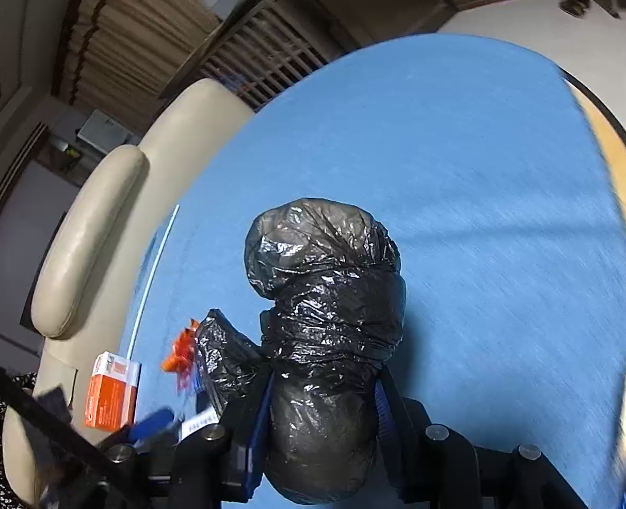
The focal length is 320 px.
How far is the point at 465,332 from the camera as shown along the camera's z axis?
151mm

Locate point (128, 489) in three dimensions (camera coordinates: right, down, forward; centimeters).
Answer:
(-4.2, 5.1, 4.7)

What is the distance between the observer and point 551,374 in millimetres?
108

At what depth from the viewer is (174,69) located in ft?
8.730

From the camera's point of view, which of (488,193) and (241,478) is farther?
(488,193)

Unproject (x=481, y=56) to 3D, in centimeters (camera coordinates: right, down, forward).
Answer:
(17.2, -21.4, 25.1)

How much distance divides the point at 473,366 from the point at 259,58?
7.228 ft

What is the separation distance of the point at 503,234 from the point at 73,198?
15.225ft

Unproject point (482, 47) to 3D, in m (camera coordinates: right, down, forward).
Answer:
(0.181, -0.234, 0.258)

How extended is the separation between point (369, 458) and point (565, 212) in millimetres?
164

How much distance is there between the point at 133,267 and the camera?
0.698m

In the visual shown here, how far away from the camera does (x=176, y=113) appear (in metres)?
0.795

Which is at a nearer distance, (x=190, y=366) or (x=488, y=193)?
(x=488, y=193)

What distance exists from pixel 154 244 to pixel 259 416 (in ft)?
2.378

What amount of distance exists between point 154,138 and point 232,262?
0.620m

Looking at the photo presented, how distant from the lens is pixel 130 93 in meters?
3.012

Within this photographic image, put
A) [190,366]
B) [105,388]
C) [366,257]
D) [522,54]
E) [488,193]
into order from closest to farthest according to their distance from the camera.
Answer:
1. [366,257]
2. [488,193]
3. [522,54]
4. [190,366]
5. [105,388]

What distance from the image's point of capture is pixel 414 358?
0.163m

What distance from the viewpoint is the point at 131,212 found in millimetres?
702

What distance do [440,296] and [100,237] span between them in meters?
0.739

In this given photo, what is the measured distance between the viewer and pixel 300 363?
90 millimetres

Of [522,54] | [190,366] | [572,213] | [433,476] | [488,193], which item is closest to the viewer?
[433,476]

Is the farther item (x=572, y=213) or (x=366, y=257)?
(x=572, y=213)
